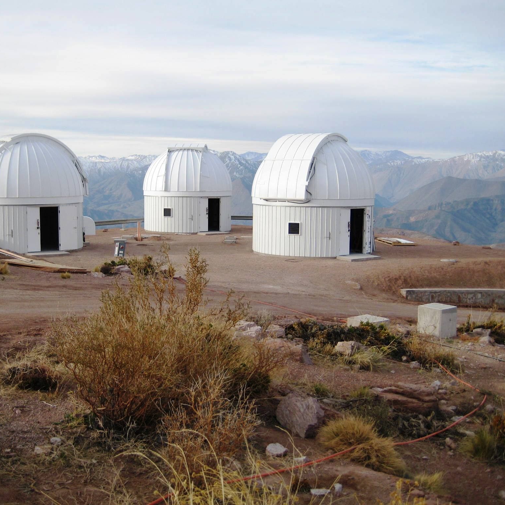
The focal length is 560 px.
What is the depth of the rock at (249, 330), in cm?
747.3
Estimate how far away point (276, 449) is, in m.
4.39
